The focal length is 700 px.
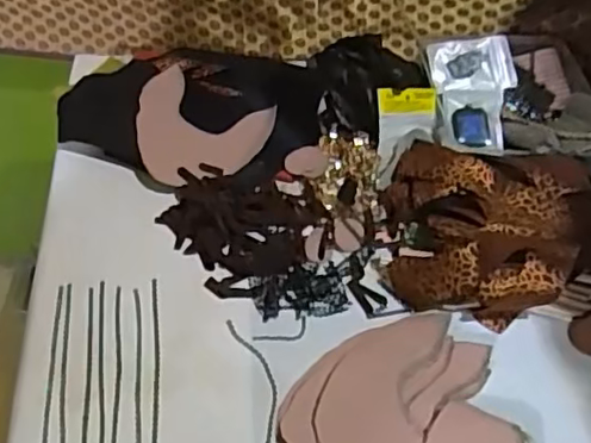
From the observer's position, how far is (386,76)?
832 mm

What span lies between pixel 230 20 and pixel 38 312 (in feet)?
1.702

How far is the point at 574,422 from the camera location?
2.400 ft

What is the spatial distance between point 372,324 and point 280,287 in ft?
0.326

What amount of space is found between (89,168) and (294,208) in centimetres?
24.6

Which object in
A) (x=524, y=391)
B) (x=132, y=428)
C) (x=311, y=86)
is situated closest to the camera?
(x=132, y=428)

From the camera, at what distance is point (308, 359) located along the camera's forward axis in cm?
71.5

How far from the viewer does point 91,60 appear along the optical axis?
900mm

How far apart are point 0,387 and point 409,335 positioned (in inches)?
41.97

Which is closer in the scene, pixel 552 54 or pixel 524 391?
pixel 524 391

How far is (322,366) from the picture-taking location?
710 millimetres

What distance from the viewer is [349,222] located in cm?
80.4

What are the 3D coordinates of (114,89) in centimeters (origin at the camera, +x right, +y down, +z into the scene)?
(-22.6, -16.4, 83.6)

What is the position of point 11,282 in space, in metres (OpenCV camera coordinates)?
(-0.650, 0.141, 1.542)

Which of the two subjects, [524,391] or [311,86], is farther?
[311,86]

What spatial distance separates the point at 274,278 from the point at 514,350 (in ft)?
0.810

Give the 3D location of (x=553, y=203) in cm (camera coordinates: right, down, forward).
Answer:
(26.5, -2.3, 77.6)

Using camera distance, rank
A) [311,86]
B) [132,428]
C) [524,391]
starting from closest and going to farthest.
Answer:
[132,428]
[524,391]
[311,86]

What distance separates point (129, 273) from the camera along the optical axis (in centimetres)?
72.9

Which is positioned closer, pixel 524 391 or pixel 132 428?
pixel 132 428

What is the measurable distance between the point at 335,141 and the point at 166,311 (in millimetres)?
290

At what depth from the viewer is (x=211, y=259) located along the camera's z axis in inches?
29.70

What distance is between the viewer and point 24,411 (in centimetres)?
70.1
